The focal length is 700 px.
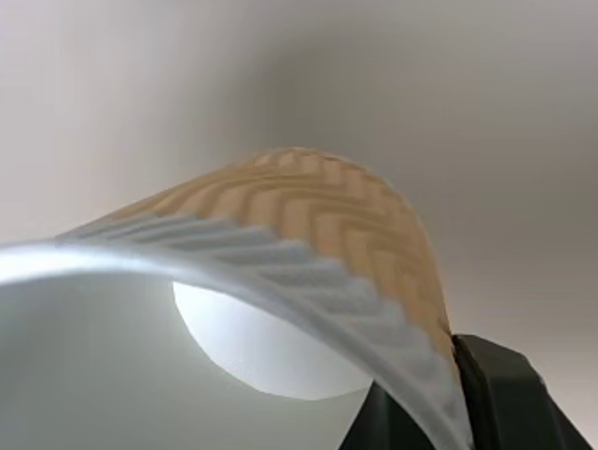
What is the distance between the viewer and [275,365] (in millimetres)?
147

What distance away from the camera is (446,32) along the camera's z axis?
0.638ft

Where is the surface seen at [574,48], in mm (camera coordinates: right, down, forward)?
(70, -45, 178)

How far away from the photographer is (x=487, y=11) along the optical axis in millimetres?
188

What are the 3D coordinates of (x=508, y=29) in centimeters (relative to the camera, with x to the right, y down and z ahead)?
(5.5, -5.1, 18.6)

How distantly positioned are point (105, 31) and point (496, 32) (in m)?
0.14

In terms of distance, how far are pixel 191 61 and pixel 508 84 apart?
105mm

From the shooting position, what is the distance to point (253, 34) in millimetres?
224

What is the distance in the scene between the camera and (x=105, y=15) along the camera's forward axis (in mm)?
255

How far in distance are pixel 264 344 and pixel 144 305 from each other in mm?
26

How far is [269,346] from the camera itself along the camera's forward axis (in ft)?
0.48

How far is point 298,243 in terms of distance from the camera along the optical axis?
0.07 m

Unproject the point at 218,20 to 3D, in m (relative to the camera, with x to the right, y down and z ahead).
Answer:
(-0.025, -0.063, 0.230)

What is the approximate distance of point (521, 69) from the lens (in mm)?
186

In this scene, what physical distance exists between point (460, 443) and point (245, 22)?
0.18m

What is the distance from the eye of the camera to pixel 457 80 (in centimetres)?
19.5
